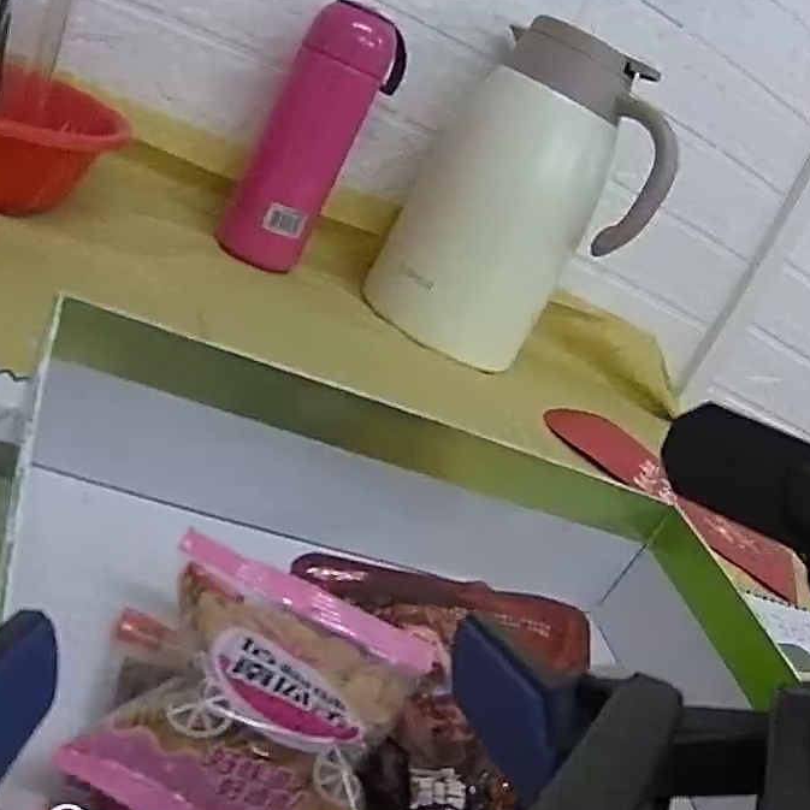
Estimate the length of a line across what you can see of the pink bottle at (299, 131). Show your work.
True span ≈ 6.1 cm
Edges: (269, 116), (347, 156)
Apparent span = √((347 − 269)² + (156 − 116)²) = 88 px
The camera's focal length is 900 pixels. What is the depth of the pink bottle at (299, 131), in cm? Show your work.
Depth = focal length × true span / apparent span = 900 × 6.1 / 88 = 62.4 cm
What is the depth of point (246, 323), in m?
0.536
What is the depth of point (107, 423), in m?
0.311
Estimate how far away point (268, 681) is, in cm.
21.2
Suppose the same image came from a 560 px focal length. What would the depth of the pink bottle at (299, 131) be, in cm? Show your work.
Depth = focal length × true span / apparent span = 560 × 6.1 / 88 = 38.8 cm
